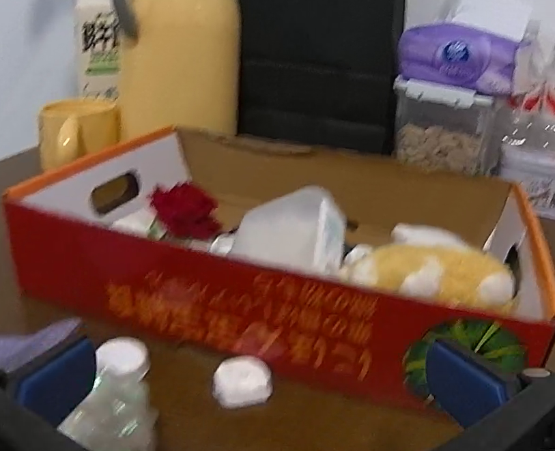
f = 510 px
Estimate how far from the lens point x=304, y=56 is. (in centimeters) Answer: Its depth is about 60.3 cm.
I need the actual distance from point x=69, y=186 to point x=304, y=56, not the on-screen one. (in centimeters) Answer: Looks like 36.2 cm.
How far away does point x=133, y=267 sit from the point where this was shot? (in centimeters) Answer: 26.9 cm or so.
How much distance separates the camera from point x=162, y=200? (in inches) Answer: About 14.9 in from the camera.
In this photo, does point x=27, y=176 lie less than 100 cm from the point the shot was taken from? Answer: yep
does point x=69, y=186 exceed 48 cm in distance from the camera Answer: nope
